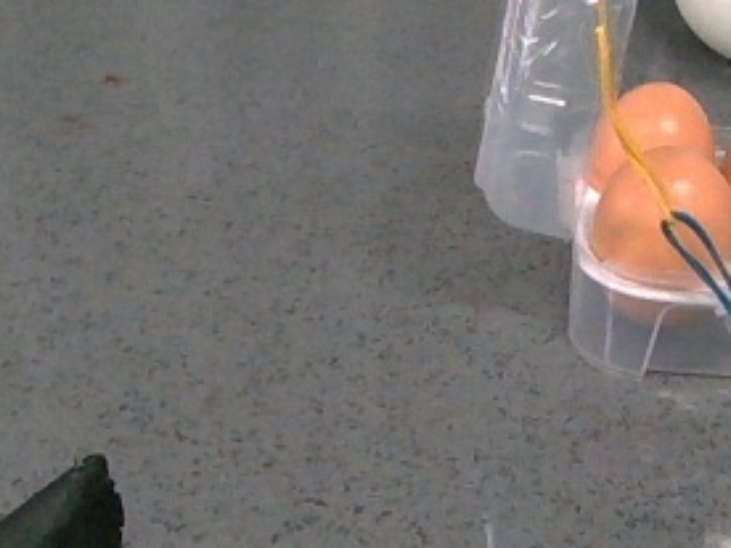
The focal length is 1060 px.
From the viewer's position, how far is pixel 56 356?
318mm

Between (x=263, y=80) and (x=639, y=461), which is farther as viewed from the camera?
(x=263, y=80)

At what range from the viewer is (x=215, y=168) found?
16.63 inches

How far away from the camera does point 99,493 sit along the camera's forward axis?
0.319ft

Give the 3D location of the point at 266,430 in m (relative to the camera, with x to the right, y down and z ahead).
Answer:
(-0.026, 0.042, 0.289)

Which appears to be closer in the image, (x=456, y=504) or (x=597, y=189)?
(x=456, y=504)

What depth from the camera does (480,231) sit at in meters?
0.379

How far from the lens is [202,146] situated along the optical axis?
439 millimetres

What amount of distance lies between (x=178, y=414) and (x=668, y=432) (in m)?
0.135

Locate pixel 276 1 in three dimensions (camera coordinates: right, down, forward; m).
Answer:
(-0.049, -0.154, 0.602)

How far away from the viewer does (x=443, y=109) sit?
0.473 metres

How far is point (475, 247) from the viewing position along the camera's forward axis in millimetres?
370

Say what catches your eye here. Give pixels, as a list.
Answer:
- yellow-and-blue cord (682,221)

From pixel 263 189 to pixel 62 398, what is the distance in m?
0.133

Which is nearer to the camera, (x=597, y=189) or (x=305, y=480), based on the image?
(x=305, y=480)

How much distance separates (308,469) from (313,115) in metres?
0.225

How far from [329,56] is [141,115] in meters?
0.107

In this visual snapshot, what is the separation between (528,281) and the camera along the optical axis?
349 mm
